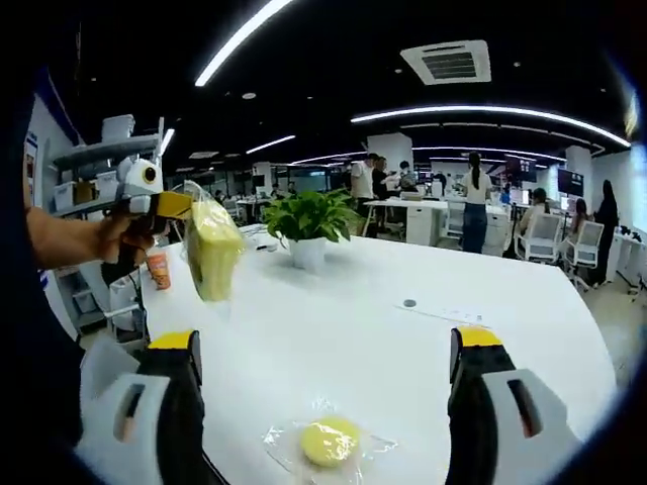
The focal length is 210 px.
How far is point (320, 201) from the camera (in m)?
0.77
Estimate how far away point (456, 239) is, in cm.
278.6
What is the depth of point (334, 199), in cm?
80.5
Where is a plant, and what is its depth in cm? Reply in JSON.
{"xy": [310, 214], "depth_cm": 76.5}
